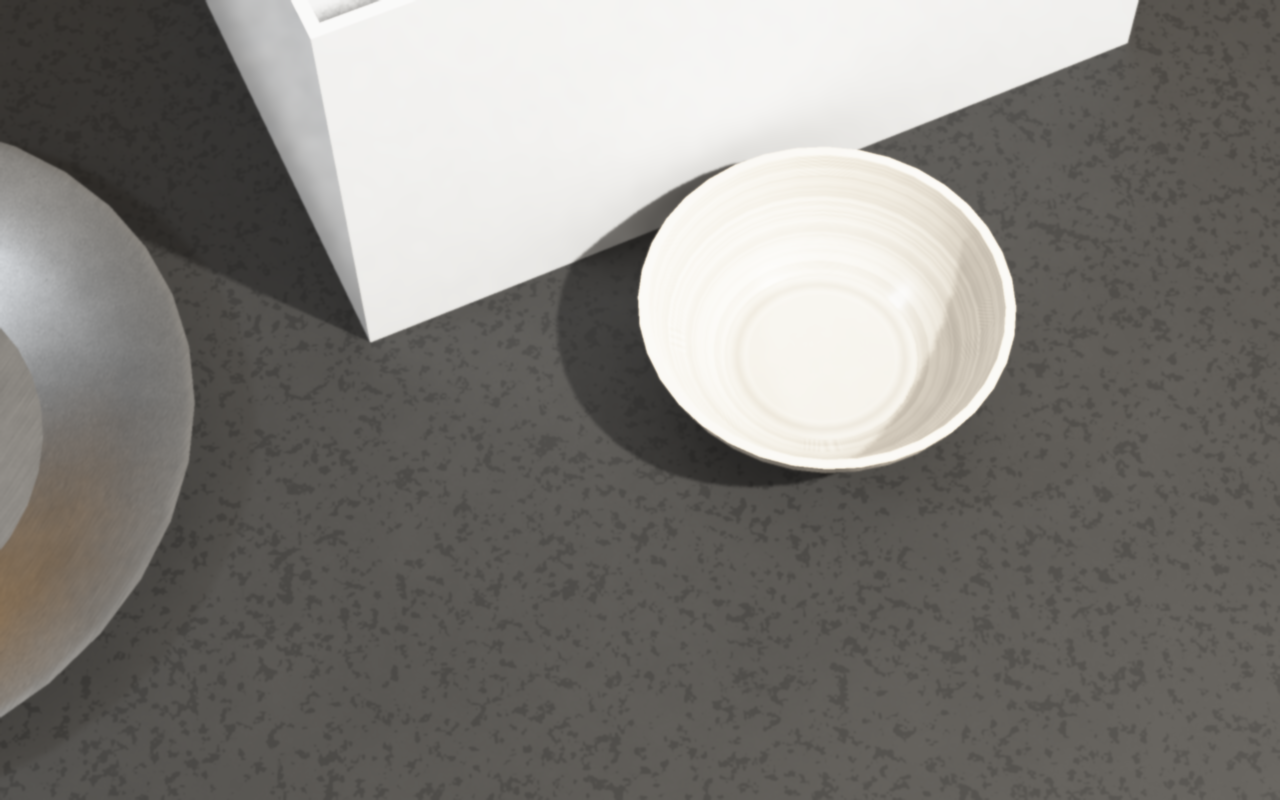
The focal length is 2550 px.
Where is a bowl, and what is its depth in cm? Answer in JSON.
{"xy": [826, 309], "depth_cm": 87.7}
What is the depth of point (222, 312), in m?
0.884
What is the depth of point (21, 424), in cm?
85.8
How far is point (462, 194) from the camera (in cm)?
82.8
